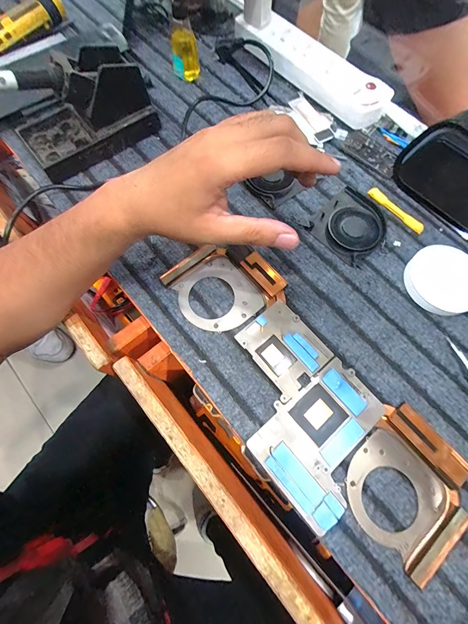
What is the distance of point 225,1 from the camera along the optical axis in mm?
458

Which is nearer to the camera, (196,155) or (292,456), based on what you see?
(196,155)

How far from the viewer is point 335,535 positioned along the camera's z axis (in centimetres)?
24.1

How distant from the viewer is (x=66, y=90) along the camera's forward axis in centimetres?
30.8

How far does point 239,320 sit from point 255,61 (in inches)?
15.86

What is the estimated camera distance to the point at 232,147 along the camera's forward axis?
18.3 cm

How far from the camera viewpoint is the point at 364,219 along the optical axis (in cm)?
33.7

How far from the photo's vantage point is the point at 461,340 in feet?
0.99

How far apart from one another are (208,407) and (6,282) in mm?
251

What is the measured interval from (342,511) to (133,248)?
0.33m

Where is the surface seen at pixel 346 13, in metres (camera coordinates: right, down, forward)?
(0.414, -1.102, 1.050)

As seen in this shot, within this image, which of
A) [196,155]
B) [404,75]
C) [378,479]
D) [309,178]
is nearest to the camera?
[196,155]

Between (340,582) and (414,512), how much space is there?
15.9cm

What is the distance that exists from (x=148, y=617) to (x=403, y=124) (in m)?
0.66

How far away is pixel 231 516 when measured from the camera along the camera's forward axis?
9.78 inches

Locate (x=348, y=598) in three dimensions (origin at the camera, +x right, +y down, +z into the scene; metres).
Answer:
(0.123, 0.309, 0.306)

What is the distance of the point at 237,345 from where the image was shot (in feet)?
0.96

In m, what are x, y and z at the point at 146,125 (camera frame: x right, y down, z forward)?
(-0.116, -0.248, 0.377)

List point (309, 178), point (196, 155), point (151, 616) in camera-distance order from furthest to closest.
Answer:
point (151, 616), point (309, 178), point (196, 155)

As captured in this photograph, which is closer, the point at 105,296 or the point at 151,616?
the point at 151,616

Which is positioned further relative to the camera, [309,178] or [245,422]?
[245,422]

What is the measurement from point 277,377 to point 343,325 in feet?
0.30

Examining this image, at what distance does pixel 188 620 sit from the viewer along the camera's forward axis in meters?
0.42
